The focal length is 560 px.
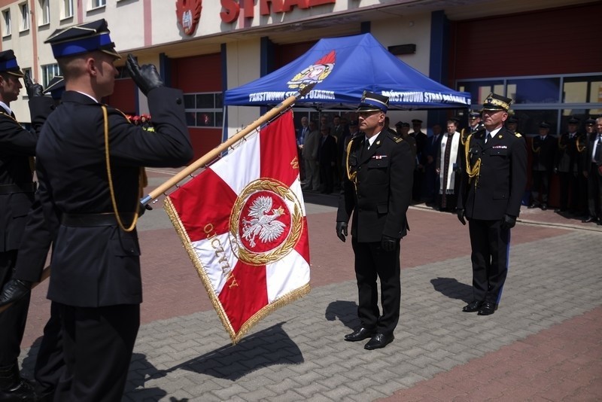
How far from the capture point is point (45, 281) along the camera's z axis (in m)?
6.57

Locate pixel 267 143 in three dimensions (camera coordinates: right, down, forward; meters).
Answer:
(-0.24, -0.41, 4.01)

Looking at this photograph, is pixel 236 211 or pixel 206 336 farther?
pixel 206 336

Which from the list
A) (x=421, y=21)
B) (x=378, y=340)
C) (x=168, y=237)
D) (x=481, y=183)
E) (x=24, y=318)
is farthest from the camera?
(x=421, y=21)

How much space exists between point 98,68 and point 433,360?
10.6 ft

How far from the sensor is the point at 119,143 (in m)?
2.39

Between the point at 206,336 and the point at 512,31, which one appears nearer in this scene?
the point at 206,336

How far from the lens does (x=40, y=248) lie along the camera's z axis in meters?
3.15

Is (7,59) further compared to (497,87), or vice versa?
(497,87)

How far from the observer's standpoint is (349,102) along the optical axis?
10.3m

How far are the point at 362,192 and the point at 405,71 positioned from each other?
7.35m

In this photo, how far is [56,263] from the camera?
2551 mm

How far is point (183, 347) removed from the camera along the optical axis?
4570mm

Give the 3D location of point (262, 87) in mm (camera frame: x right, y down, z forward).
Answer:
(-817, -2436, 12047)

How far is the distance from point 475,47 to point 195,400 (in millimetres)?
11441

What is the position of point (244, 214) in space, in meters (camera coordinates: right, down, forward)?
(-0.39, 0.09, 3.81)

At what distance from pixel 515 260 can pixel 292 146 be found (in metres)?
4.81

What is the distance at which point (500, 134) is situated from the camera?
557 cm

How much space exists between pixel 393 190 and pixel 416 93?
630 centimetres

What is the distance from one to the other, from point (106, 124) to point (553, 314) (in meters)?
4.76

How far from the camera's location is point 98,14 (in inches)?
945

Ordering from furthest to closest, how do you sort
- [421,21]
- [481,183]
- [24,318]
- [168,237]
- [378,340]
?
[421,21]
[168,237]
[481,183]
[378,340]
[24,318]

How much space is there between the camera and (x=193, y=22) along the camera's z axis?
61.2 ft
